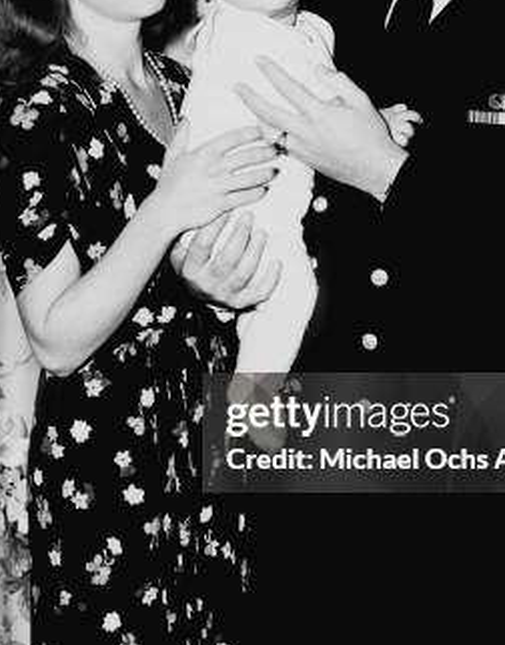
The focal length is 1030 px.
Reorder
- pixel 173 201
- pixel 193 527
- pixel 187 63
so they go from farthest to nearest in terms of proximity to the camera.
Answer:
pixel 187 63, pixel 193 527, pixel 173 201

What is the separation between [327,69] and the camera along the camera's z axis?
140 centimetres

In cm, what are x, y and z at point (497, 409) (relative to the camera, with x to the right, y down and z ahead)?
(37, 13, 158)

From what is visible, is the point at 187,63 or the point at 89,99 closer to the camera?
the point at 89,99

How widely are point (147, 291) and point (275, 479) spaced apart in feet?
1.32

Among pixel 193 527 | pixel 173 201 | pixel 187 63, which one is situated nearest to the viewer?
pixel 173 201

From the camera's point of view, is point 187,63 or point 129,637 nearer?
point 129,637

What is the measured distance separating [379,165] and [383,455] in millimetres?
494

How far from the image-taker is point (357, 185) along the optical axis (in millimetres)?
1378

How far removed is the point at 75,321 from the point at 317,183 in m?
0.43

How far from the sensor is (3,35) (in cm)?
147

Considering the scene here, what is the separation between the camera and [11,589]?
2.12 meters

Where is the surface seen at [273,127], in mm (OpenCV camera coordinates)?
(28, -263, 1373)

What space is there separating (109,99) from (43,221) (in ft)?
0.70

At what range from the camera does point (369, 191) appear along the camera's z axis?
139cm

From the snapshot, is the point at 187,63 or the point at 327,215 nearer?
the point at 327,215

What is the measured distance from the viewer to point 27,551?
6.90ft

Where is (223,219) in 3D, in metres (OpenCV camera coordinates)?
(-0.04, -0.14, 1.38)

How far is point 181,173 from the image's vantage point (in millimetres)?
1335

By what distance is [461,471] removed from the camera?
1626mm

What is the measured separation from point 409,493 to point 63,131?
773 mm

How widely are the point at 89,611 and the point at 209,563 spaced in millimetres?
208

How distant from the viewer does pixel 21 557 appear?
6.89ft
